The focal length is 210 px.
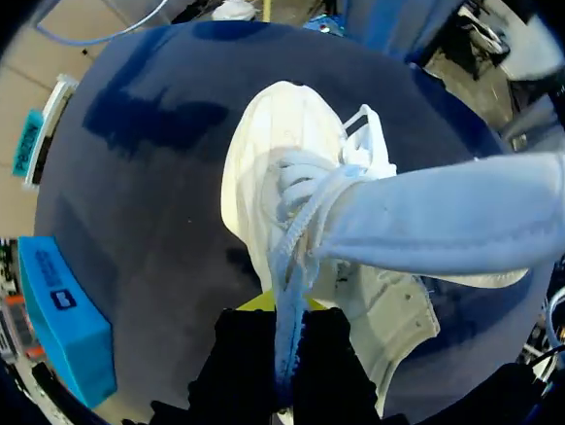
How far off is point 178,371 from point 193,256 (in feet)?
0.715

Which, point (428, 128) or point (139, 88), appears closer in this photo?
point (428, 128)

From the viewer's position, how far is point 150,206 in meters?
0.251

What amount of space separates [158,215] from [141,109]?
20.5 cm

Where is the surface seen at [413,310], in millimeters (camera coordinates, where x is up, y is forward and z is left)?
(-108, 173, -143)

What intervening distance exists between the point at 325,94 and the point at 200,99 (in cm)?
18.0

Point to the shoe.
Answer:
(277, 166)

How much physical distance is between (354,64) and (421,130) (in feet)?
0.445

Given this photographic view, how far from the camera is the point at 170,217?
0.806 feet

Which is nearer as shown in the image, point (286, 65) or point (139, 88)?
point (286, 65)

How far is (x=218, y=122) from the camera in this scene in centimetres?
24.6

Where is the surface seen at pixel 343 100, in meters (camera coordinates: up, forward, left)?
(0.144, 0.229, -0.078)

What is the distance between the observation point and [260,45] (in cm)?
25.0

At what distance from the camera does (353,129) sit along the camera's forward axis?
224 mm

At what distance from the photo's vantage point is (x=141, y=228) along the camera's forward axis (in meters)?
0.251

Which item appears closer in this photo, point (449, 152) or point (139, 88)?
point (449, 152)

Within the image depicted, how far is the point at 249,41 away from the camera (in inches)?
9.96

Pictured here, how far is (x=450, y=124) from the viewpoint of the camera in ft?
0.686
